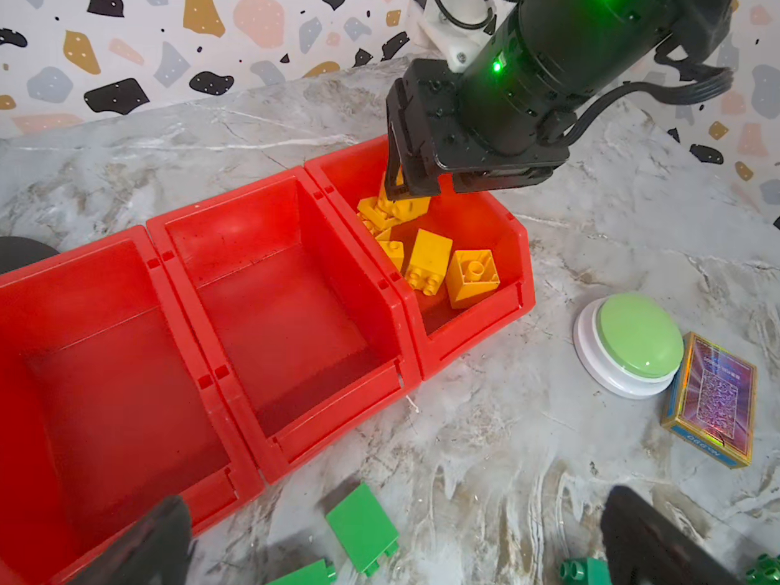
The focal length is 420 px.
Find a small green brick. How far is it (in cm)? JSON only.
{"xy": [309, 583], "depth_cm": 23.4}
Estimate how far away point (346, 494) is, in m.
0.29
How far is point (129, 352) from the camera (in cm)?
31.7
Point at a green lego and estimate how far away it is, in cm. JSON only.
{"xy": [358, 521], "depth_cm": 26.7}
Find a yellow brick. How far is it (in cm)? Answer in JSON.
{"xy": [474, 280], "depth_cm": 34.9}
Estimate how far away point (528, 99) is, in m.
0.20
